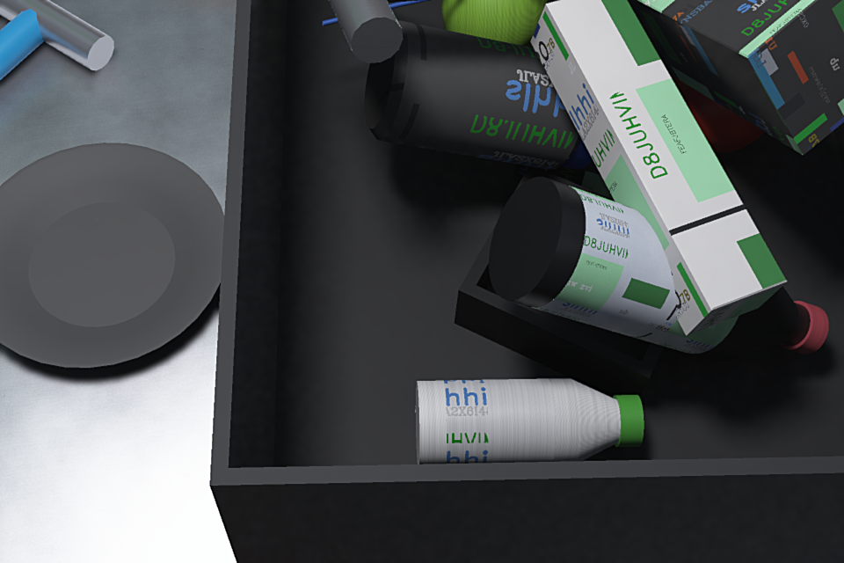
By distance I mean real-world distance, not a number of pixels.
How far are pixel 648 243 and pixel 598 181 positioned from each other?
0.165 m

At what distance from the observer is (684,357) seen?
2.418 ft

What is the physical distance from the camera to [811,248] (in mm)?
780

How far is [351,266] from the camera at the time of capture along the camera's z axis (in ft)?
2.494

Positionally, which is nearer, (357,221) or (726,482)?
(726,482)

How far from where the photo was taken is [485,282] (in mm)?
739

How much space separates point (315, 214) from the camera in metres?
0.779

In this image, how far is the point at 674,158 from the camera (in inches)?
24.72

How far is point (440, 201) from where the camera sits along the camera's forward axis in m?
0.787

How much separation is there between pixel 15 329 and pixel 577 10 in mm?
383

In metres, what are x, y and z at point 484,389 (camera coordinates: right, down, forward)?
(0.036, 0.061, 0.669)

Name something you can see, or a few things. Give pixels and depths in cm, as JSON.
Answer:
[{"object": "jar", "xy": [471, 100], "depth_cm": 68.7}, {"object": "box", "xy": [656, 157], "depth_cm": 62.6}]

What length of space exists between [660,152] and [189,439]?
0.320m

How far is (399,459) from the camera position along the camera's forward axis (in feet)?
2.286

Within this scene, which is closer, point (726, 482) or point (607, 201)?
point (726, 482)

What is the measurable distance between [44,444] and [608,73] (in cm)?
39.1

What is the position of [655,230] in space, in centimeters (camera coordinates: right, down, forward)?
(12.3, -2.7, 62.3)
